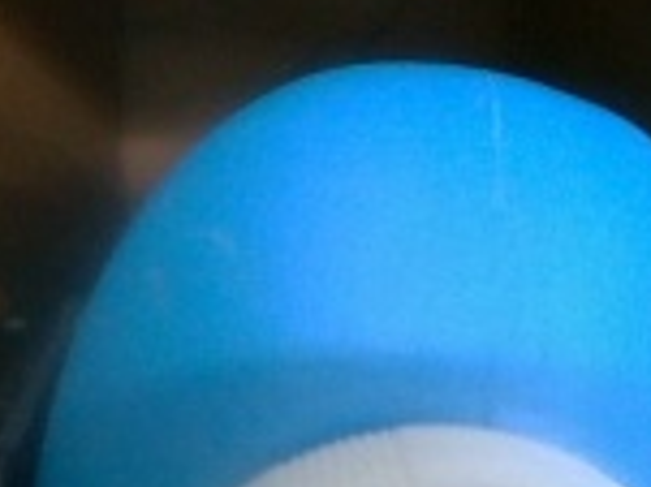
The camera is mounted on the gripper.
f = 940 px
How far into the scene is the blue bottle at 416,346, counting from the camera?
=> About 6.9 cm
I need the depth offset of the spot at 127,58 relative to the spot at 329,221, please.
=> About 14.9 cm
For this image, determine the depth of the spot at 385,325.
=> About 6.9 cm
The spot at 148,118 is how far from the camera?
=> About 22.2 cm
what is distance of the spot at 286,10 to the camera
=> About 21.9 cm
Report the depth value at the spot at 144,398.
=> About 7.1 cm
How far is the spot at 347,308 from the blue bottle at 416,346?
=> About 0.6 cm
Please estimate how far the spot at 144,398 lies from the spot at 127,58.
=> About 16.2 cm
